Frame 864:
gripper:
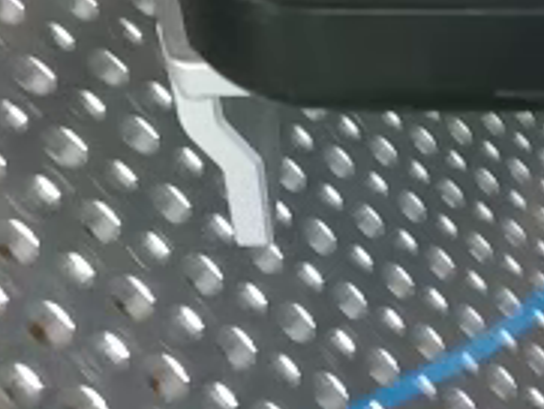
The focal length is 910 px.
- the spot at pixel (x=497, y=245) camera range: 11.4 inches
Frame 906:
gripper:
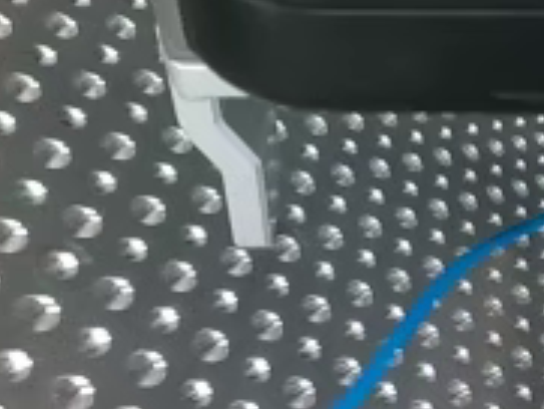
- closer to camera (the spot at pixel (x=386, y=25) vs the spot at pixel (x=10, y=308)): the spot at pixel (x=386, y=25)
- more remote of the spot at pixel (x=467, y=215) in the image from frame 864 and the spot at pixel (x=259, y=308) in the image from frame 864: the spot at pixel (x=467, y=215) in the image from frame 864
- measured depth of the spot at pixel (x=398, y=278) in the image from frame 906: 11.6 inches
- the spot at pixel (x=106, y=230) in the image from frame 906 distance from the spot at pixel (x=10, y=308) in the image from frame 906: 1.3 inches
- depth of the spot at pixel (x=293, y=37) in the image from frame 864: 3.4 inches
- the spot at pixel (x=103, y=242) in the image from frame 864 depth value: 8.4 inches
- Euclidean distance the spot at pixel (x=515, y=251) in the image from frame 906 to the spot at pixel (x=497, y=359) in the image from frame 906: 2.2 inches
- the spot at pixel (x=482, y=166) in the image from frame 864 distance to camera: 12.0 inches
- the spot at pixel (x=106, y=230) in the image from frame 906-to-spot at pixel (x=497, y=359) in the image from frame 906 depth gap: 2.6 inches
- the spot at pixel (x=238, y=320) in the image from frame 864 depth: 8.8 inches
